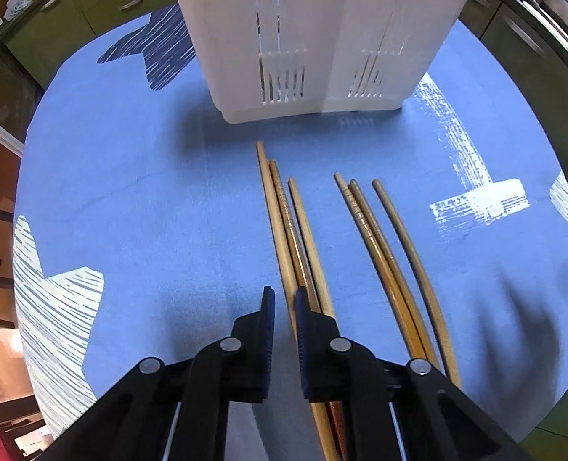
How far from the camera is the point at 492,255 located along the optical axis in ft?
0.46

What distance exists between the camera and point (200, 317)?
13.3 centimetres

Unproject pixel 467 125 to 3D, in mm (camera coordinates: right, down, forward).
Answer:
(158, -91, 168)

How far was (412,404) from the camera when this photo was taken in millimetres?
54

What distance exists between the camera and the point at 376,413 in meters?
0.05

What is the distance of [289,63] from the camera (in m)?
0.11

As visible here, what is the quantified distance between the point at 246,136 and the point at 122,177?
3.67 inches

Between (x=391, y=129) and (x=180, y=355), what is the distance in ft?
0.66

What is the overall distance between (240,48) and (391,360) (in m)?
0.18

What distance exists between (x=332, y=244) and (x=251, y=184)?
59 mm

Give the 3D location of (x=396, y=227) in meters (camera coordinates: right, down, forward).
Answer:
(0.067, -0.002, 0.145)

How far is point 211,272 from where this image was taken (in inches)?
5.48

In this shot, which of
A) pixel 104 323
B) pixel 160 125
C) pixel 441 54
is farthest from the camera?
pixel 441 54

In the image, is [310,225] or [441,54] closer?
[310,225]

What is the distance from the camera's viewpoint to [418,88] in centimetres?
17.6

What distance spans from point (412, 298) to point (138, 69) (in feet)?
0.96

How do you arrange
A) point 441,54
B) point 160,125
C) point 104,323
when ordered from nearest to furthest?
1. point 104,323
2. point 160,125
3. point 441,54

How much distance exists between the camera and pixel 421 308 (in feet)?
0.44

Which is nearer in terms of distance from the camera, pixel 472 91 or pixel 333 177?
pixel 333 177

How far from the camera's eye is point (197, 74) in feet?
0.58

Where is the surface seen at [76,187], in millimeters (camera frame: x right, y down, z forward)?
(-164, -34, 154)

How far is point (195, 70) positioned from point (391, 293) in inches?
8.74
